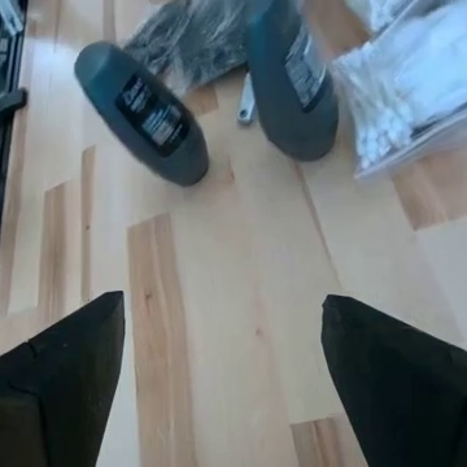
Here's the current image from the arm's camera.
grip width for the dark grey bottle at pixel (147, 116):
4.1 cm
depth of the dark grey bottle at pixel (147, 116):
24.8 cm
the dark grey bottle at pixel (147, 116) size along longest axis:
10.9 cm
